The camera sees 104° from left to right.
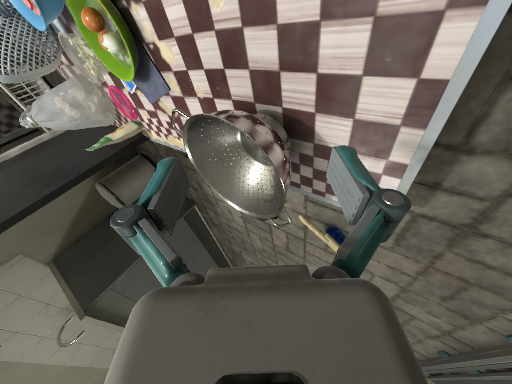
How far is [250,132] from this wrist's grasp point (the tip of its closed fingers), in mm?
172

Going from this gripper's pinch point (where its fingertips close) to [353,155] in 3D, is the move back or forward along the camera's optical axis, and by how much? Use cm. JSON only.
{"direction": "back", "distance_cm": 1.9}

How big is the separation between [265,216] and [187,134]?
0.225m

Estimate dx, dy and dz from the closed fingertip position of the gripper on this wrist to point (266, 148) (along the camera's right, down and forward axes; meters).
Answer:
(0.015, -0.047, 0.161)

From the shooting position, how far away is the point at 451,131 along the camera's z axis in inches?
14.51

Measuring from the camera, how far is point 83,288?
3.932ft

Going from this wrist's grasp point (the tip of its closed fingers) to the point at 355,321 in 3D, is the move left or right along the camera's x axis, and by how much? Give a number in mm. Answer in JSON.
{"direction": "right", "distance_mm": 23}

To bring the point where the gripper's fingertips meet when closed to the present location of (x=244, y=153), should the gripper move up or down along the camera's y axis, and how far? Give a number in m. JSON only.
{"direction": "up", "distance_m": 0.076}

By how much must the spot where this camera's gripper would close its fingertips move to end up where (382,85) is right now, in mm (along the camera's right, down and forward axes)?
(162, -119, 122)

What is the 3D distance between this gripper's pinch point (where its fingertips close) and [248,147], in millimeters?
342

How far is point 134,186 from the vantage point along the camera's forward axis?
1.400m

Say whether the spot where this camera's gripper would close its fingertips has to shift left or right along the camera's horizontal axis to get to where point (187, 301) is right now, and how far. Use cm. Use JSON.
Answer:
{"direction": "left", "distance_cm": 1.8}

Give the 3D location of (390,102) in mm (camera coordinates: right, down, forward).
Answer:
(177, -118, 264)

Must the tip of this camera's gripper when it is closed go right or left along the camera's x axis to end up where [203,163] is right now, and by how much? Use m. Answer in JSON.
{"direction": "left", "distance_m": 0.121}

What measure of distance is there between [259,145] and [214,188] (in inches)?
9.17

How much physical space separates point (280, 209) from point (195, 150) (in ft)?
0.736

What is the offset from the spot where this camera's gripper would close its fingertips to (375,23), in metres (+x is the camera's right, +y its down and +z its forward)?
(0.133, -0.170, 0.088)

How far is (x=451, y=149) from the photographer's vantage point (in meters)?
0.388

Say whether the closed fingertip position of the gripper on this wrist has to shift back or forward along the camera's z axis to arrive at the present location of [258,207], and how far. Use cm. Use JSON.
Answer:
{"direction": "forward", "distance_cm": 31.7}

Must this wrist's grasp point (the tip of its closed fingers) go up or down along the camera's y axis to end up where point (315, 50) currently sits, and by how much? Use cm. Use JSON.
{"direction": "up", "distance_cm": 17.6}
